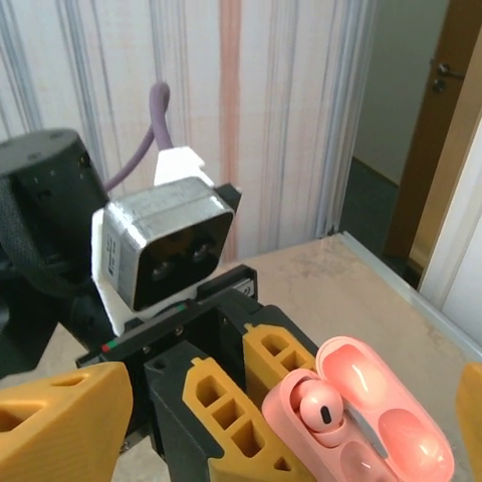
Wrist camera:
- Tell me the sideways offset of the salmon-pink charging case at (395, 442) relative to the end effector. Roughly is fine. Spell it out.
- right three centimetres
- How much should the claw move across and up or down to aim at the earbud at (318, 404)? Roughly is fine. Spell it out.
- right one centimetre and down four centimetres
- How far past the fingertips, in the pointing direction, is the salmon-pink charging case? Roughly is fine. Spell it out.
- two centimetres
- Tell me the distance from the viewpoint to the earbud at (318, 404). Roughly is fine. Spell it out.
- thirteen centimetres
